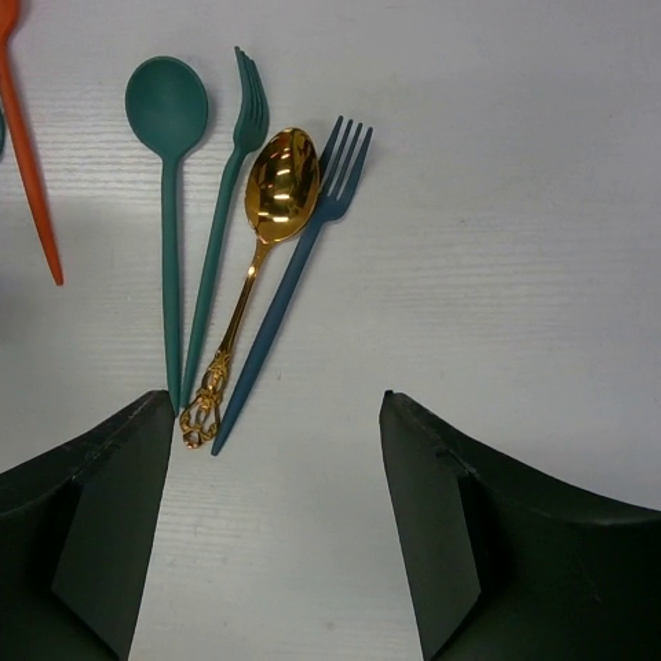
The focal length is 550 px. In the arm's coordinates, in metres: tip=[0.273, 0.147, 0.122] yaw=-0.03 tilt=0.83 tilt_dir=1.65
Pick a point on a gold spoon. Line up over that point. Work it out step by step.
Gold spoon: at (281, 171)
Spot straight below the gripper: (307, 362)
Gap right in the image: about -0.009 m
Gap up in the image: about 0.089 m
Image right, in the arm's axes = (cos(yaw), sin(yaw)) = (cos(-0.03), sin(-0.03)) = (1.000, -0.030)
Image up, in the arm's axes = (-sin(yaw), cos(yaw)) = (0.030, 1.000)
Move = gap right * image right + gap up * image up = -0.009 * (1.000, -0.030) + 0.089 * (0.030, 1.000) = (-0.006, 0.089) m
New position = tip + move = (0.273, 0.147) + (-0.006, 0.089) = (0.267, 0.236) m
Distance to move = sqrt((-0.006)^2 + 0.089^2) = 0.089 m
Lined up before the move (within 0.02 m)? 0.089 >= 0.02, so no
